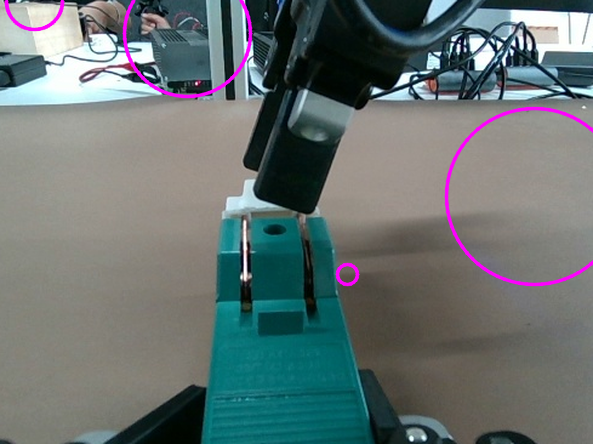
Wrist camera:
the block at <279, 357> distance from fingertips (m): 0.04
